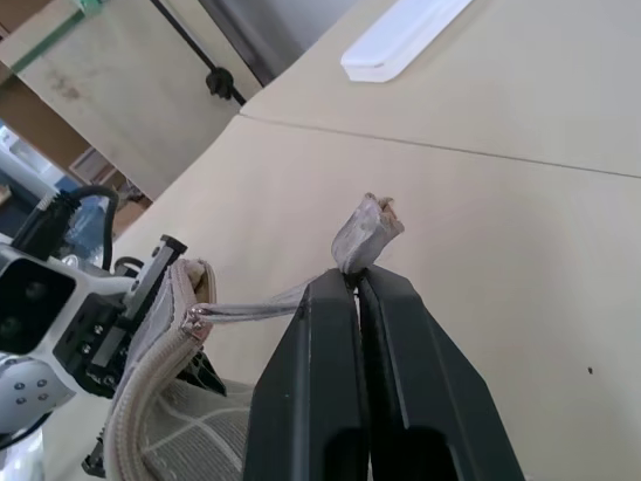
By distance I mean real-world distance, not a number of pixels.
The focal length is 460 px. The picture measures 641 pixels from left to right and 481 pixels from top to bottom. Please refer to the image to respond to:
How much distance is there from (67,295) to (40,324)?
1.8 cm

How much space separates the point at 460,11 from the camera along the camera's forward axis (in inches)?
19.53

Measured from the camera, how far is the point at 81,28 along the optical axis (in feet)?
3.485

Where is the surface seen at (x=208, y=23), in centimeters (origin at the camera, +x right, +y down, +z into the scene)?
(-27.9, -54.1, 115.9)

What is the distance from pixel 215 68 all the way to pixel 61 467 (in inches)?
39.27

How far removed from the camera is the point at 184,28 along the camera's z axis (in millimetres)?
1136

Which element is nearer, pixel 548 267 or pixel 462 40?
pixel 548 267

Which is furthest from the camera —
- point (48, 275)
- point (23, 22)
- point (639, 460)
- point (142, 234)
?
point (23, 22)

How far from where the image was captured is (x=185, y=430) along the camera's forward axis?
104mm

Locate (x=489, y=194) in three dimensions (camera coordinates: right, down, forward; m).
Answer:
(0.107, -0.029, 0.290)

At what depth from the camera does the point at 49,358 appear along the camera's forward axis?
229 mm

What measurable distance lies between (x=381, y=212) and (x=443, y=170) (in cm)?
25.7

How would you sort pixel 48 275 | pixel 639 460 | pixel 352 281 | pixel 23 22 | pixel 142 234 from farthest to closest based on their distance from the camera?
1. pixel 23 22
2. pixel 142 234
3. pixel 48 275
4. pixel 639 460
5. pixel 352 281

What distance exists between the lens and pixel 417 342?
6.8 centimetres

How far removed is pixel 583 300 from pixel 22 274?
0.256m

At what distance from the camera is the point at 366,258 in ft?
0.311

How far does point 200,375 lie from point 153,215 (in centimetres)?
52.2

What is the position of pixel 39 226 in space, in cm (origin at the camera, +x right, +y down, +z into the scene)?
(-13.5, -0.7, 22.2)

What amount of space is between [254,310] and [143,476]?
4.2 centimetres

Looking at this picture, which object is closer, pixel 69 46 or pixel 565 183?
pixel 565 183

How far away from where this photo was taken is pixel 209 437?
0.103 metres

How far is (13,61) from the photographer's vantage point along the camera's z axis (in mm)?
1037

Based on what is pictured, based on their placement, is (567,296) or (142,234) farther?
(142,234)
